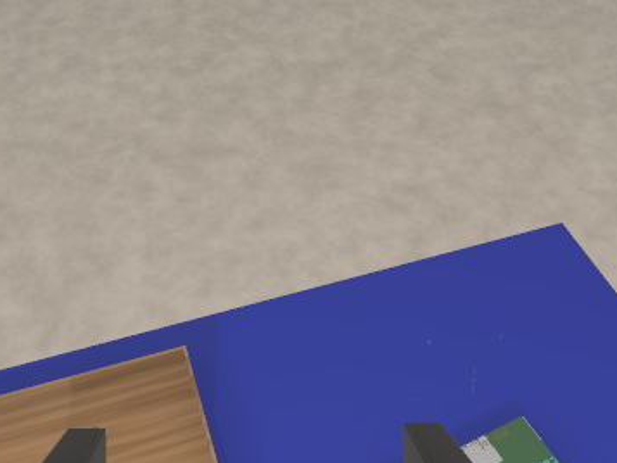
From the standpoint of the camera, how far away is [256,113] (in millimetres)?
1984

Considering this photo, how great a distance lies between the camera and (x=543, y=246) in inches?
22.82

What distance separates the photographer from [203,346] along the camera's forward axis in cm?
51.5

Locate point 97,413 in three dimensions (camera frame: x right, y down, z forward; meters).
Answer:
(-0.132, 0.113, 0.478)

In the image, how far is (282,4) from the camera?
2.326 meters

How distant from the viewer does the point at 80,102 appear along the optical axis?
2.001 meters

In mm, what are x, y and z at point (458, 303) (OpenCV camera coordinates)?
(104, 49, 544)

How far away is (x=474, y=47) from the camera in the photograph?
86.18 inches

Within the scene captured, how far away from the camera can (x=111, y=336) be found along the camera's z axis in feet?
5.004

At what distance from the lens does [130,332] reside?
1532 millimetres

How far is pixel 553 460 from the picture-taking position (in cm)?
45.8
